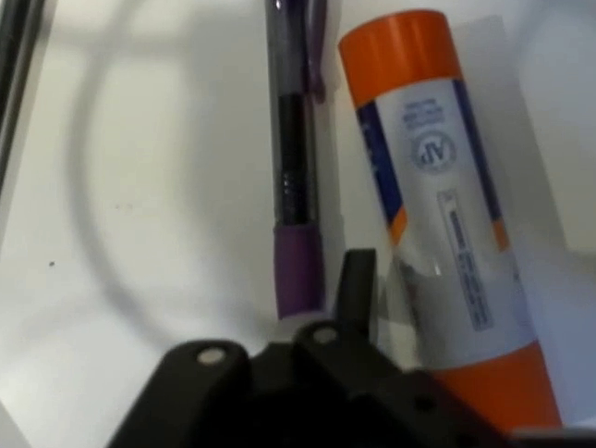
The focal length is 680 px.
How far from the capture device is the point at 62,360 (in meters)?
0.198

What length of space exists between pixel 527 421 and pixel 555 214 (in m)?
0.059

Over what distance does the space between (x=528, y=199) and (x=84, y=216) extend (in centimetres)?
12.2

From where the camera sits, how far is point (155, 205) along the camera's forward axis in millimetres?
195

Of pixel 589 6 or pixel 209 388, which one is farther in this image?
pixel 589 6

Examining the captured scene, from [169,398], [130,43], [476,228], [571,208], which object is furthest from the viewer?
[130,43]

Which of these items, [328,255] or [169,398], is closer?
[169,398]

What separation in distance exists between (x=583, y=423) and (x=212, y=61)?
14.0 centimetres

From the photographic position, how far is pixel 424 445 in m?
0.084

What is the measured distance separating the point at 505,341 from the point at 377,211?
5.6 cm

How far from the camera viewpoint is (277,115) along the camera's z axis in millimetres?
179

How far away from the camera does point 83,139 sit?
0.657ft

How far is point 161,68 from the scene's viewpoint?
19.7 cm

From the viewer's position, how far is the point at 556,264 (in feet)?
0.562

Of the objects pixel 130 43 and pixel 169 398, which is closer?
pixel 169 398

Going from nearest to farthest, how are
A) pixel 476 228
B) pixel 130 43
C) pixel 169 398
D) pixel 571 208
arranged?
pixel 169 398
pixel 476 228
pixel 571 208
pixel 130 43

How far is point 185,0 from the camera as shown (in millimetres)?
196

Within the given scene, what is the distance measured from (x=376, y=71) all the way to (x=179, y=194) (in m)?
0.072

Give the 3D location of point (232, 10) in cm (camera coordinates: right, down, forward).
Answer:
(-1.8, -6.0, 19.3)

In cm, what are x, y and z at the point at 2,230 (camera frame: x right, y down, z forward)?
(-8.1, 0.2, 20.4)

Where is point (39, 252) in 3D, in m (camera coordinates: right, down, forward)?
(-0.070, 0.008, 0.201)

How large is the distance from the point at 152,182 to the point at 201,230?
0.020 meters

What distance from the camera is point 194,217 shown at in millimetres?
192
